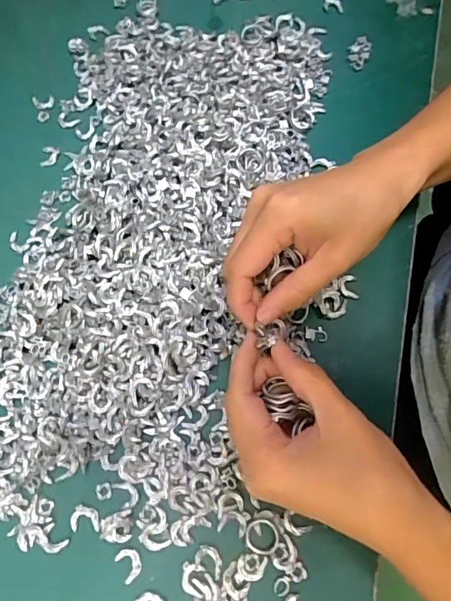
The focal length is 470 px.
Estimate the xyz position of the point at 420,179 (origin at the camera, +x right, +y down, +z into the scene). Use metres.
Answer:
(0.112, -0.070, 0.268)

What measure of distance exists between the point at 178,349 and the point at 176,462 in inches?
2.91

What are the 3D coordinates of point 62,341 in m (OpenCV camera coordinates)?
(-0.117, 0.028, 0.331)

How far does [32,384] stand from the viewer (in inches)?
12.49

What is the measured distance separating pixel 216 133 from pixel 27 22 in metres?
0.250

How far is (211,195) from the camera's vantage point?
0.358 m

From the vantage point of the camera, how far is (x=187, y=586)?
0.286 meters

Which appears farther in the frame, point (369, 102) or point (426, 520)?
point (369, 102)

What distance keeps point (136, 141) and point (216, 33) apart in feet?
0.472

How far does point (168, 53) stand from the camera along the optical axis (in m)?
0.419

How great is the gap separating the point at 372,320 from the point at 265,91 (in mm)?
219

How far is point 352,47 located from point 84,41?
0.829ft

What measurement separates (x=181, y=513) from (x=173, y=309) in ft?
0.438

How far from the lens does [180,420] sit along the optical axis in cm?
31.9

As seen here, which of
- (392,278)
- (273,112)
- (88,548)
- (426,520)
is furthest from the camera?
(273,112)

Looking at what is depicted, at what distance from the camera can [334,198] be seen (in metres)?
0.244

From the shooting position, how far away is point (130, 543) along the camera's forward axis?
0.963 feet

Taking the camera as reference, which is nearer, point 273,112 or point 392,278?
point 392,278

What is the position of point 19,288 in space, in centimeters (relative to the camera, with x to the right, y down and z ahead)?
(-15.5, -1.0, 34.6)

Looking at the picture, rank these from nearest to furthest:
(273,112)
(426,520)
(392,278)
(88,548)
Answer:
(426,520)
(88,548)
(392,278)
(273,112)

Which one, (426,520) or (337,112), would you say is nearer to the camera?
(426,520)

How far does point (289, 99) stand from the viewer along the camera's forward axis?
1.337 feet

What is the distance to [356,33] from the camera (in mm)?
439
